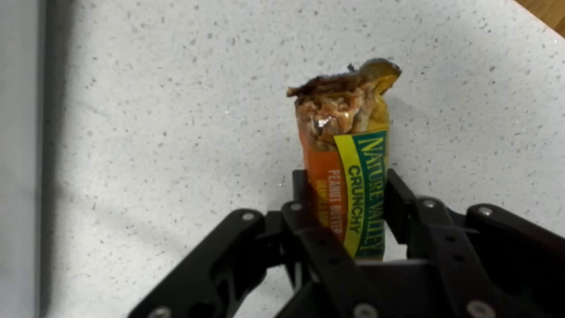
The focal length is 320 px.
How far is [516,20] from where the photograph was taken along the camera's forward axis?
0.170 m

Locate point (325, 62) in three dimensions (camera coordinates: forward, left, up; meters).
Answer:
(0.175, -0.021, 0.050)

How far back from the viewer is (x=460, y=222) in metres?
0.127

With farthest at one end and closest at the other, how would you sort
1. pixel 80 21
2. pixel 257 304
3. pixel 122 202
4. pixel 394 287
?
pixel 257 304, pixel 122 202, pixel 80 21, pixel 394 287

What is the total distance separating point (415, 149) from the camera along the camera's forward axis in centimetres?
19.5

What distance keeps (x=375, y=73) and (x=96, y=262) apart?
0.701ft

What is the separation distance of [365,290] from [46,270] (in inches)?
9.29

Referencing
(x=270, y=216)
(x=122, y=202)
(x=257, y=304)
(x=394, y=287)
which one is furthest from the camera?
(x=257, y=304)

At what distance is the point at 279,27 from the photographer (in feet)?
0.550

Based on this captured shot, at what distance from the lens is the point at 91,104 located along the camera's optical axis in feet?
0.588

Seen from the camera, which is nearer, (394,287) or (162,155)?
(394,287)

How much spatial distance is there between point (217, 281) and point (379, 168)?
0.086 m

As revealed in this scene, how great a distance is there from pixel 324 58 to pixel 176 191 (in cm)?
11.9

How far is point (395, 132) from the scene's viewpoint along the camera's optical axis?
0.191 metres

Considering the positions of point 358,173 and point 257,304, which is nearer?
point 358,173

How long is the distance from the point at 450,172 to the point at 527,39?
0.082 metres

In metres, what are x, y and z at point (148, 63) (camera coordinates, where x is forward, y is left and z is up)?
(0.172, 0.073, 0.049)

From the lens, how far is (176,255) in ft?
0.716

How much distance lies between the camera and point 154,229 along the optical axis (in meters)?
0.210

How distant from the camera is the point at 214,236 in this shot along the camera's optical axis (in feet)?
0.356

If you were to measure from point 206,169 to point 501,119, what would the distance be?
0.177 meters

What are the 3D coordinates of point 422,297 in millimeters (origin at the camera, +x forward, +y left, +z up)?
(82, -35, -36)

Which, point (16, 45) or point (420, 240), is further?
point (16, 45)
